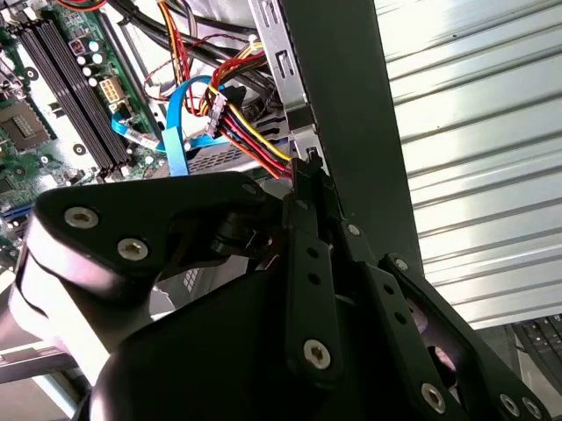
What's the distance from my viewpoint to the spot at pixel x=405, y=39 (centimetres)? Reply in plain English. Answer: I'd say 29.9 cm.
I'd like to know the distance between the spot at pixel x=300, y=332 and the spot at pixel x=491, y=274. Use centimetres. Reply in plain English. Answer: It's about 44.2 cm.
How far away does the spot at pixel x=33, y=117 sit from the point where this was shot (centimetres)? Reply in plain English. Answer: 32.2 cm or so.
